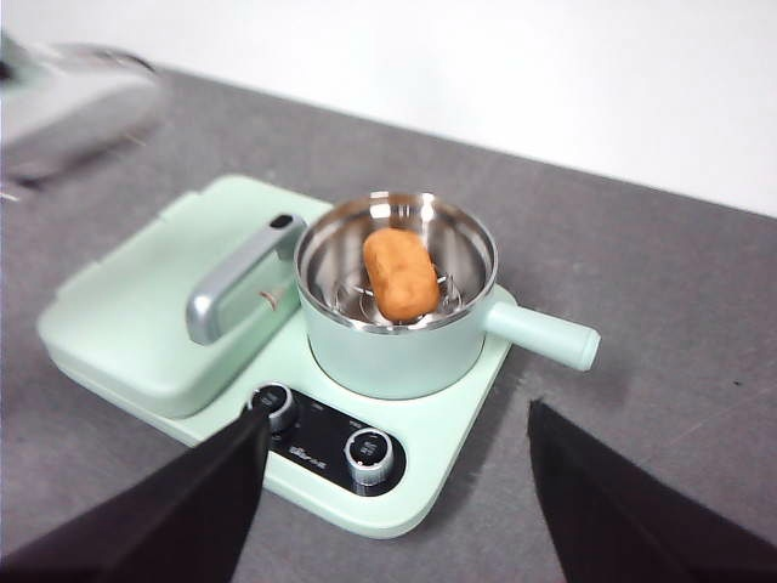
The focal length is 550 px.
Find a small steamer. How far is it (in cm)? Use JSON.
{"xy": [352, 299], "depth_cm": 45.2}
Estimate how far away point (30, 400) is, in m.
0.491
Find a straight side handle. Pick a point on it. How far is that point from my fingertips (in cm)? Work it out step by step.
Where the fingertips would meet: at (402, 421), depth: about 12.3 cm
Straight side handle: at (546, 334), depth: about 39.2 cm
Forward = object depth - fingertip depth = 39.2 - 12.3 = 26.9 cm
Right of the fingertips: about 10.5 cm
Down from the fingertips: about 0.2 cm
Straight-line distance = sqrt(forward^2 + right^2 + down^2) = sqrt(26.9^2 + 10.5^2 + 0.2^2) = 28.9 cm
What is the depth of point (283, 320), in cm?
47.6
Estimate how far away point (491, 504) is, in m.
0.422
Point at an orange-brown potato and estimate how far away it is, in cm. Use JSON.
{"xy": [401, 273], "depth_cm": 40.6}
